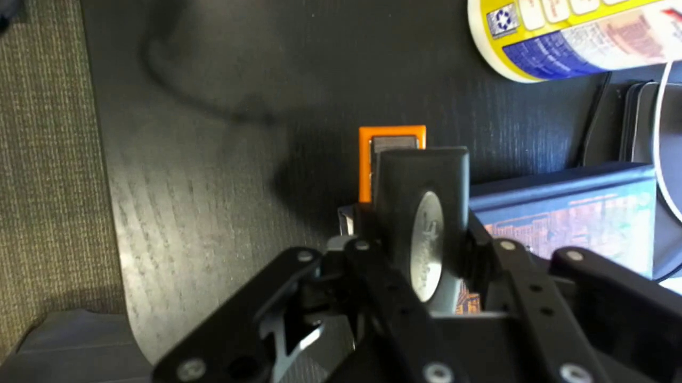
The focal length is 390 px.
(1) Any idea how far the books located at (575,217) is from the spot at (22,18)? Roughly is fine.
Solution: around 103 centimeters
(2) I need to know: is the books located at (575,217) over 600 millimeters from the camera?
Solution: no
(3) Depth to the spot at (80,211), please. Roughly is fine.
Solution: around 86 centimeters
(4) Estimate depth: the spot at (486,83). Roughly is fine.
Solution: around 30 centimeters
